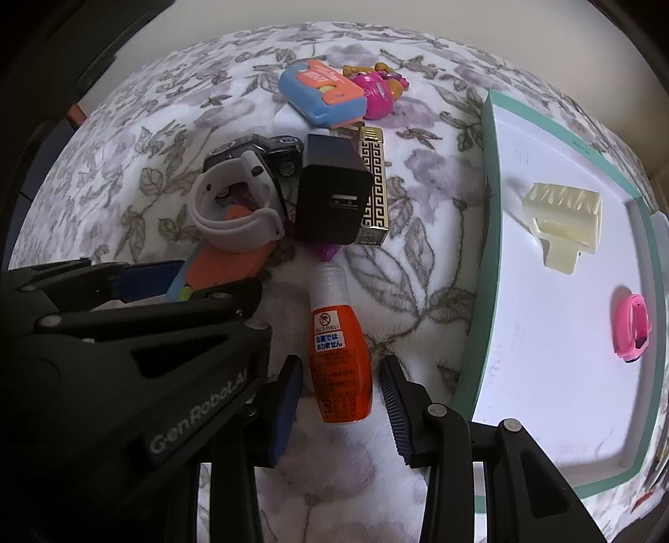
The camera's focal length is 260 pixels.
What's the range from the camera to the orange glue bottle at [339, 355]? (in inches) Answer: about 4.2 inches
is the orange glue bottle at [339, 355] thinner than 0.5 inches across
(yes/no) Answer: no
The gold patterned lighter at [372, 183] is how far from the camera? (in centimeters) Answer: about 10.1 centimeters
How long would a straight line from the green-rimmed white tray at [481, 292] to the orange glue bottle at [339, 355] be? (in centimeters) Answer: about 7.9 centimeters
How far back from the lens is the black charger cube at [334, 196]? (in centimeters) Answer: about 10.4 centimeters
